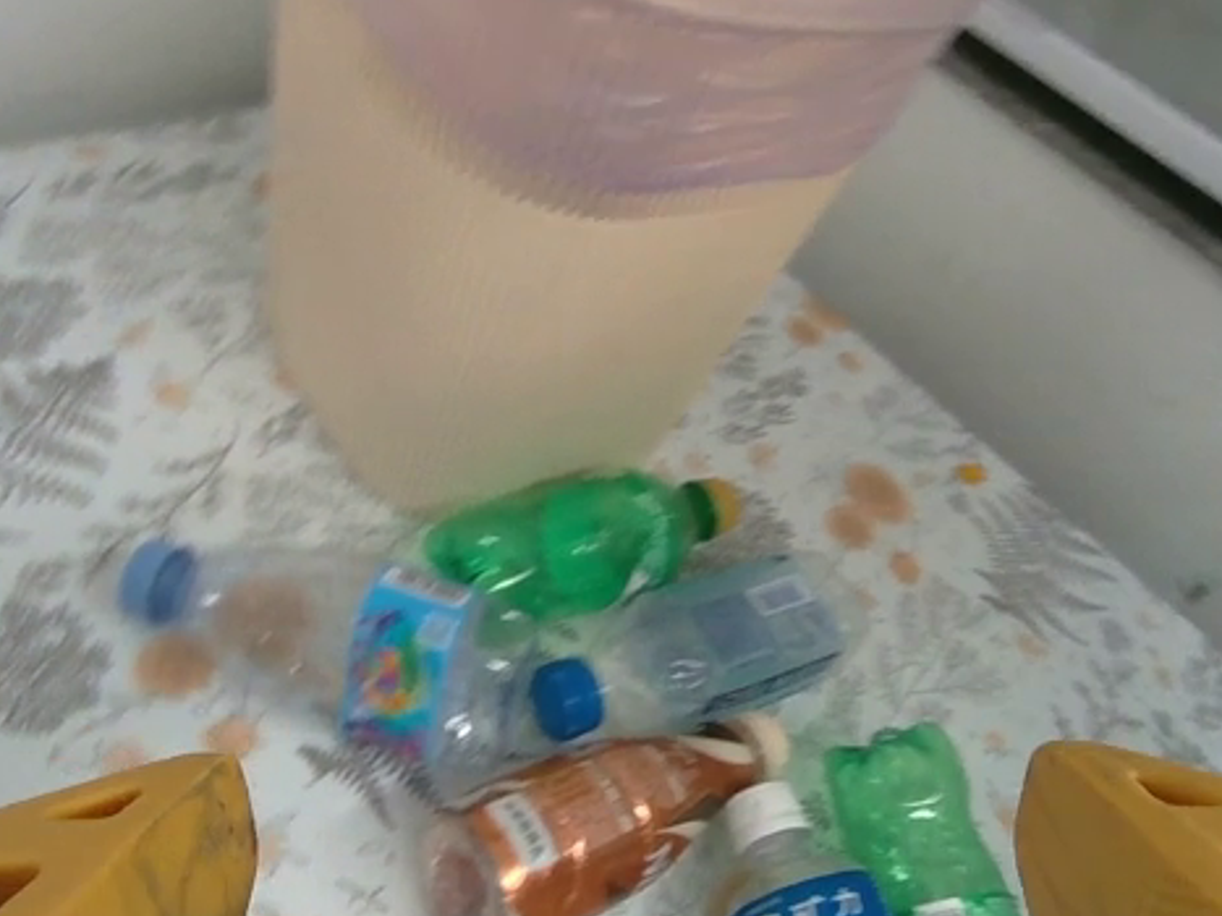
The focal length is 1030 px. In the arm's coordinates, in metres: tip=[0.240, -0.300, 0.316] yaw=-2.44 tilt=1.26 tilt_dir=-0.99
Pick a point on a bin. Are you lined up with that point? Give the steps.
Bin: at (498, 289)
Going straight down, the gripper lands: below the picture
Error right in the picture ≈ 0.004 m
Error up in the picture ≈ 0.269 m
Picture right, in the arm's axes = (cos(yaw), sin(yaw)) = (cos(-2.44), sin(-2.44)) = (-0.764, -0.645)
Picture up, in the arm's axes = (-sin(yaw), cos(yaw)) = (0.645, -0.764)
Move = error right * picture right + error up * picture up = 0.004 * (-0.764, -0.645) + 0.269 * (0.645, -0.764) = (0.170, -0.208) m
Goal = tip + move = (0.240, -0.300) + (0.170, -0.208) = (0.410, -0.508) m
Length of the move = sqrt(0.170^2 + (-0.208)^2) = 0.269 m
Lined up (within 0.02 m)? 0.269 >= 0.02, so no
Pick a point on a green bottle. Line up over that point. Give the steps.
Green bottle: at (576, 535)
Going straight down, the gripper lands: below the picture
Error right in the picture ≈ 0.069 m
Error up in the picture ≈ 0.248 m
Picture right, in the arm's axes = (cos(yaw), sin(yaw)) = (cos(-2.44), sin(-2.44)) = (-0.764, -0.645)
Picture up, in the arm's axes = (-sin(yaw), cos(yaw)) = (0.645, -0.764)
Move = error right * picture right + error up * picture up = 0.069 * (-0.764, -0.645) + 0.248 * (0.645, -0.764) = (0.107, -0.234) m
Goal = tip + move = (0.240, -0.300) + (0.107, -0.234) = (0.347, -0.534) m
Length of the move = sqrt(0.107^2 + (-0.234)^2) = 0.257 m
Lined up before the move (within 0.02 m)? 0.257 >= 0.02, so no
